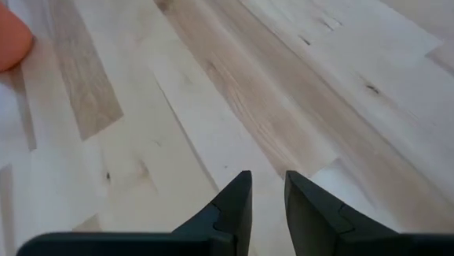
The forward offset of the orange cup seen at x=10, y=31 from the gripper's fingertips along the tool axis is 21.7 centimetres.
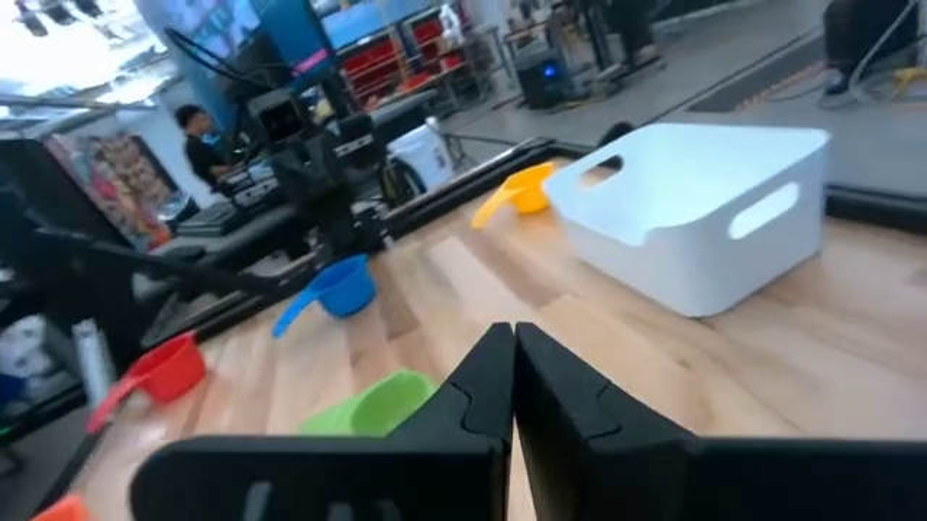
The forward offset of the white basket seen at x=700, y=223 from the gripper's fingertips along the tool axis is 18.2 centimetres.
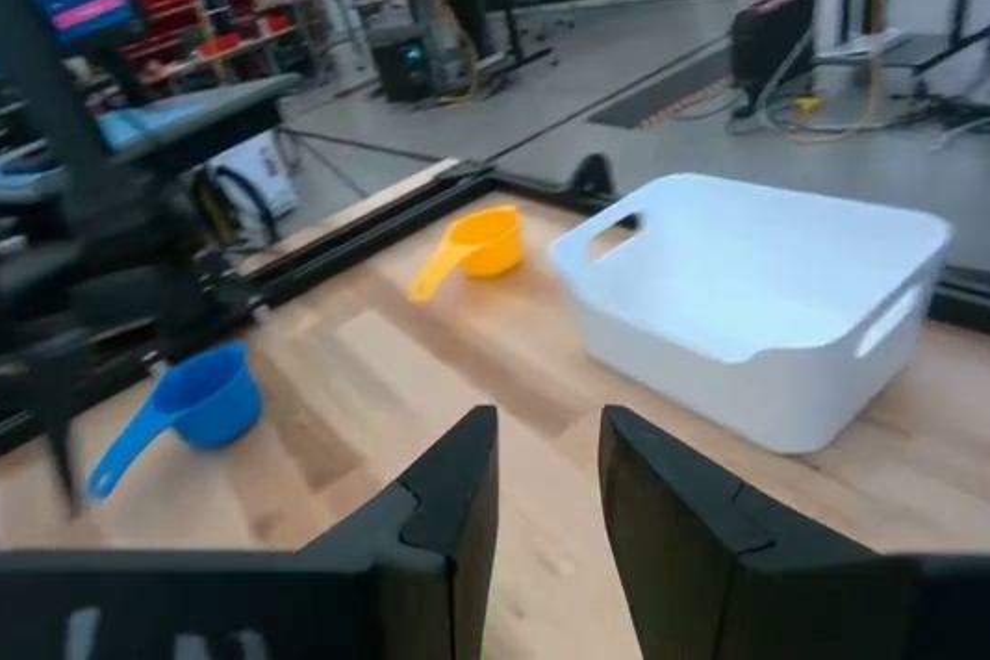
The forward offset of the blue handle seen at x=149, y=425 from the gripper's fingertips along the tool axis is 28.1 centimetres.
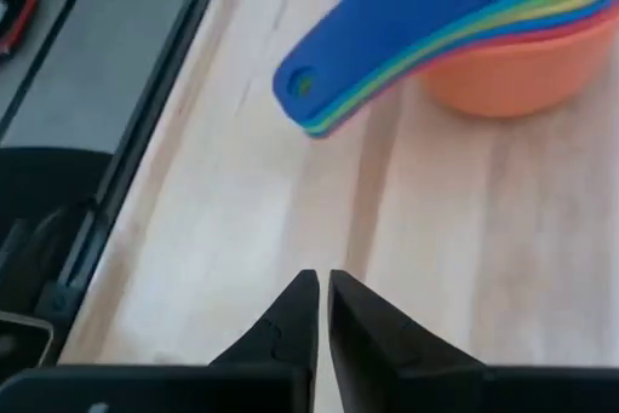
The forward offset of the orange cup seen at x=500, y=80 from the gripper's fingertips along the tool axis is 5.6 centimetres.
